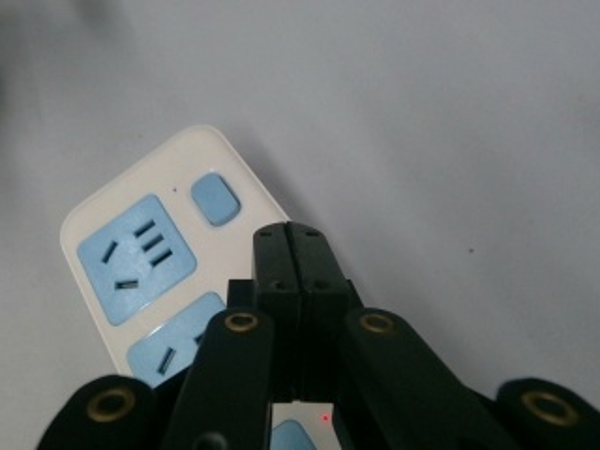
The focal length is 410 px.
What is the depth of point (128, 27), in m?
0.218
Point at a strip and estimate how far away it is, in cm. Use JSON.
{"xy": [126, 257], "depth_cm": 13.6}
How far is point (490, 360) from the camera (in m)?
0.126
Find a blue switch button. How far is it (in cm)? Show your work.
Position in the image: (212, 199)
Edge pixels: (201, 209), (231, 189)
Size in the image = √((231 − 201)² + (209 − 189)²) = 36 px
True size ≈ 1.2 cm
Distance from the camera = focal length × true size / size in the image = 410 × 1.2 / 36 = 13.7 cm
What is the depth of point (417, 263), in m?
0.141
